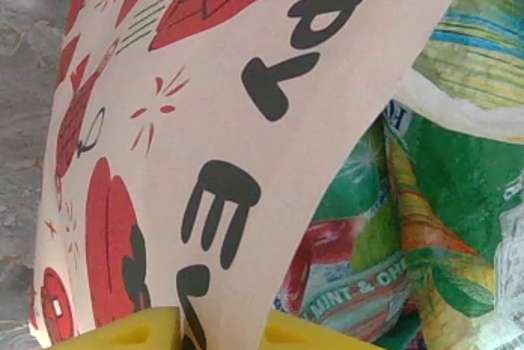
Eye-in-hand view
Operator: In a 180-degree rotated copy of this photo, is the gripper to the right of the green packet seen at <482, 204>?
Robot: yes
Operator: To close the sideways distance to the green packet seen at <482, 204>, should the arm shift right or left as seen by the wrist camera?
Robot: right
